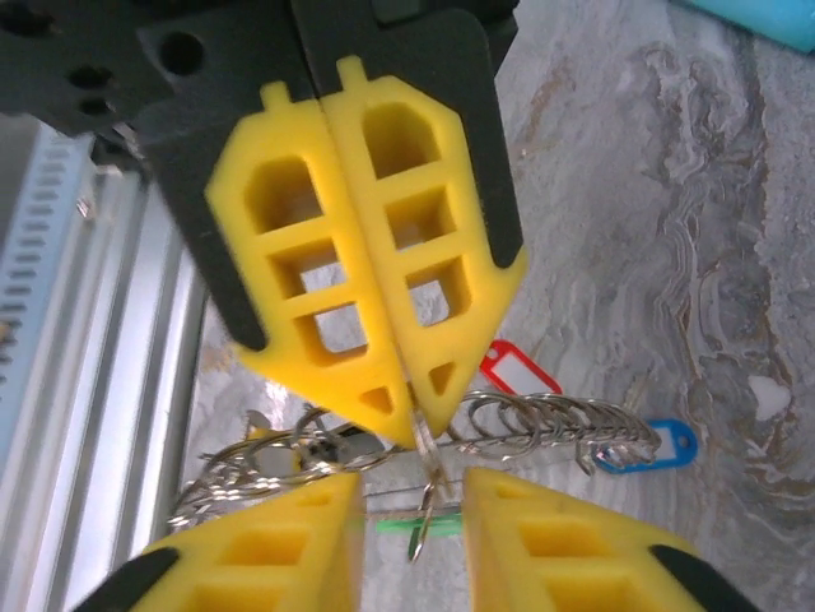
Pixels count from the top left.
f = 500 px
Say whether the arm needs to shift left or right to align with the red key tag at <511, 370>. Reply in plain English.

In the photo, the red key tag at <511, 370> is found to the right of the gripper.

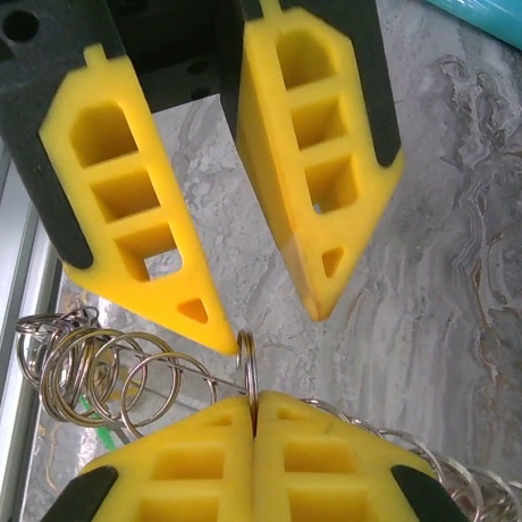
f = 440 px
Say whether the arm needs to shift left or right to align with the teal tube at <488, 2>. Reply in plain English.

In the photo, the teal tube at <488, 2> is found to the right of the gripper.

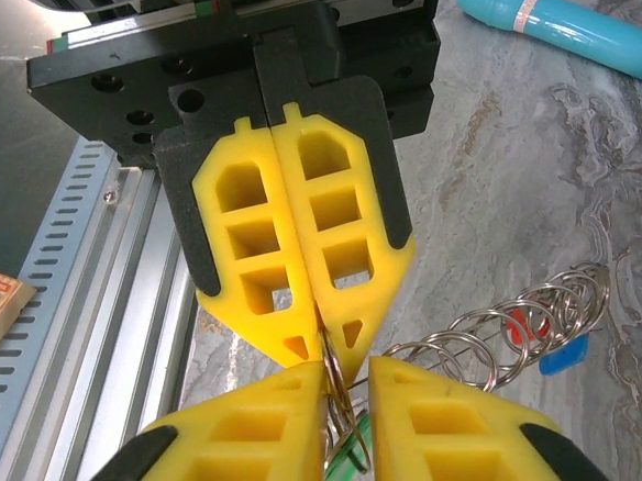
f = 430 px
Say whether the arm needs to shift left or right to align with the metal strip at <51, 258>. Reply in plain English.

In the photo, the metal strip at <51, 258> is found to the left of the gripper.

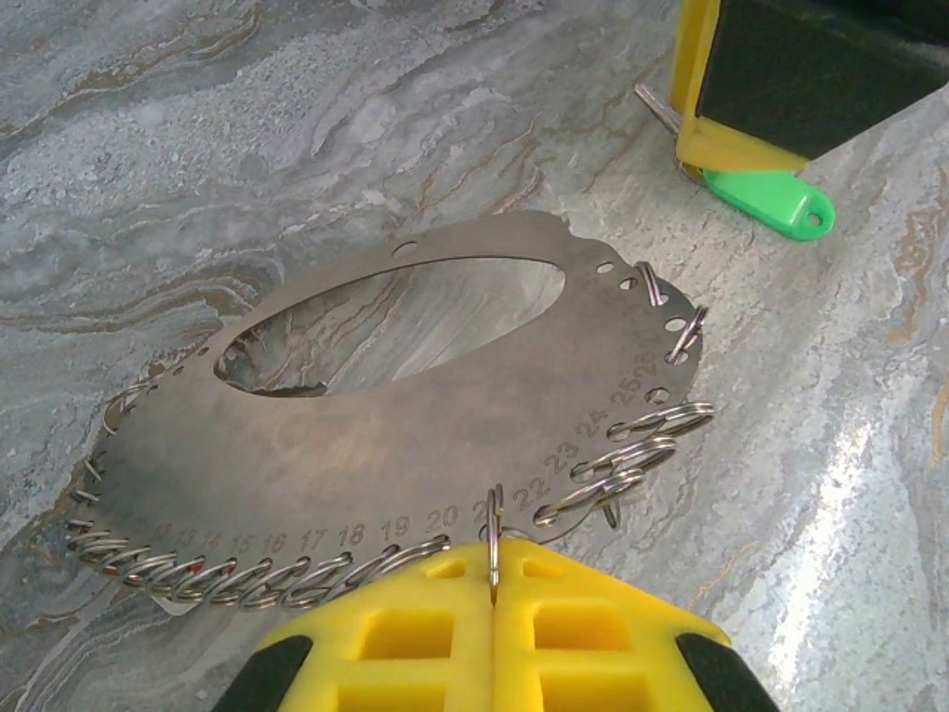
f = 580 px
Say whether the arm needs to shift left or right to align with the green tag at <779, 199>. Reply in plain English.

In the photo, the green tag at <779, 199> is found to the right of the gripper.

